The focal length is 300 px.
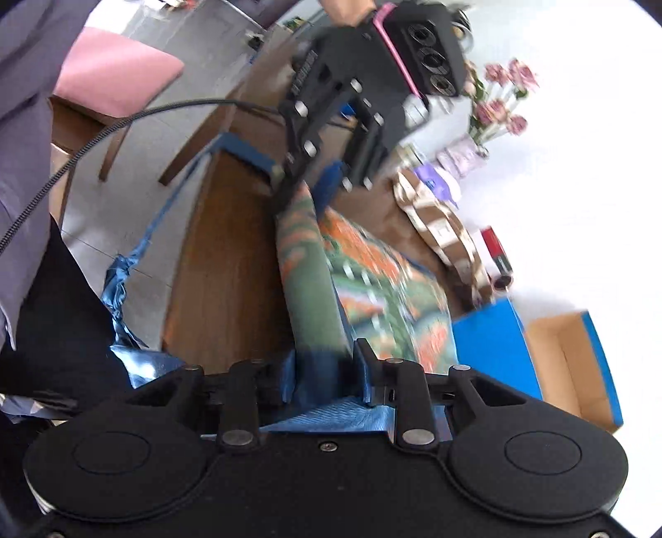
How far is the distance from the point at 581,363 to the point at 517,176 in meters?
0.628

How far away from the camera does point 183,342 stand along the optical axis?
0.137 m

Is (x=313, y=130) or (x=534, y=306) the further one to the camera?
(x=534, y=306)

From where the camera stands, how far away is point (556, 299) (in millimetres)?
641

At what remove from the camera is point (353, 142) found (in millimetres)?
236

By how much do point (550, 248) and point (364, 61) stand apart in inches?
31.31

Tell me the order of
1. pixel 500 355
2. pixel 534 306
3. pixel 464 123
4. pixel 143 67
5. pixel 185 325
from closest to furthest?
pixel 185 325 → pixel 500 355 → pixel 143 67 → pixel 534 306 → pixel 464 123

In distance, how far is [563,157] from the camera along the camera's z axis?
28.88 inches

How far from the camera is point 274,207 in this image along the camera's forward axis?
20.6 centimetres

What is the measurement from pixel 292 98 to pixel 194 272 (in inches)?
4.75

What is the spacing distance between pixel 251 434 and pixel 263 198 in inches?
7.48

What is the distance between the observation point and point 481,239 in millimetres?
752

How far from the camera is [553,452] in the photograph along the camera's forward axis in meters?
0.042

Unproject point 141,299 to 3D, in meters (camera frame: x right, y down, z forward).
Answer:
(-0.554, 0.082, 0.811)

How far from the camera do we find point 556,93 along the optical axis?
0.799 metres

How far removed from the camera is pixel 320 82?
0.587 feet

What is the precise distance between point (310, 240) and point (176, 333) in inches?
3.70

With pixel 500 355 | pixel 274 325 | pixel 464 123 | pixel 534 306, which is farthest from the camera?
pixel 464 123

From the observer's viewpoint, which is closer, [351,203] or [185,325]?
[185,325]

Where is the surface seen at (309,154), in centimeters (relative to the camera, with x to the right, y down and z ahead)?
(-1.0, -7.4, 18.5)

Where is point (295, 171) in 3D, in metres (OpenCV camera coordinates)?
(-0.019, -0.065, 0.189)

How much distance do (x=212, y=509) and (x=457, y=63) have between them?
0.275 metres

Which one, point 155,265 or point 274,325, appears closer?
point 274,325
